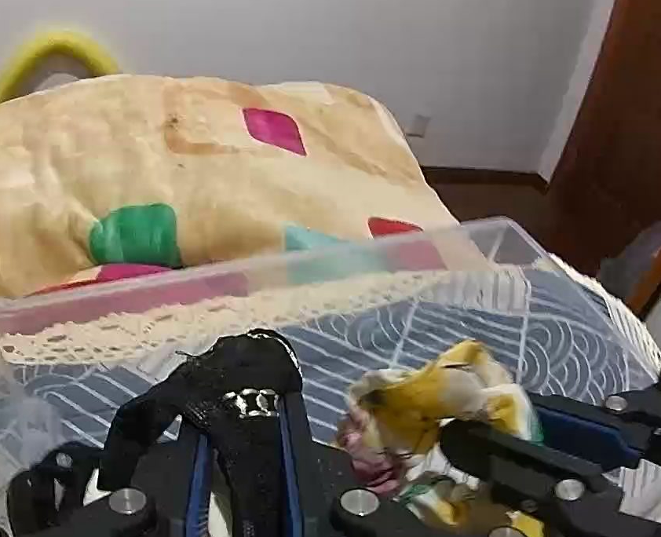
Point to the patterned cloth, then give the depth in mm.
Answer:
[438,402], 127 mm

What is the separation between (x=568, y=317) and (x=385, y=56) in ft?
4.88

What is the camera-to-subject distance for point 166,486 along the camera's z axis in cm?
7.8

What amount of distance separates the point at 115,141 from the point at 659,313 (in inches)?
57.12

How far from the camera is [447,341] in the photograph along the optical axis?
0.893 feet

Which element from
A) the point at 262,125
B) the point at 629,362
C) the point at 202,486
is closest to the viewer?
the point at 202,486

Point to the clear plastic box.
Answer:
[218, 284]

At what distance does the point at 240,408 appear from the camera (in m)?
0.10

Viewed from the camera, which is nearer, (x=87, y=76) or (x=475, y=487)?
(x=475, y=487)

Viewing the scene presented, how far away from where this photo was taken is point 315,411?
219mm

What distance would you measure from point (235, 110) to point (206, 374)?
610 millimetres

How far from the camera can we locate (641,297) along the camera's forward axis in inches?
48.24

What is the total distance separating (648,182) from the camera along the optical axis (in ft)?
5.58

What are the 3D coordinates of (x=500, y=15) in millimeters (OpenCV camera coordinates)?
(696, -973, 1616)

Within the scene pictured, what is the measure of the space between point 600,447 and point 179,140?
1.821ft

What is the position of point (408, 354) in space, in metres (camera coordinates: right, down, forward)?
(0.043, 0.046, 0.259)

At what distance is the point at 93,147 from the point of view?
511 mm

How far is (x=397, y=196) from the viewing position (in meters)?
0.66

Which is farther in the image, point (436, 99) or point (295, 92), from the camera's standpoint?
point (436, 99)
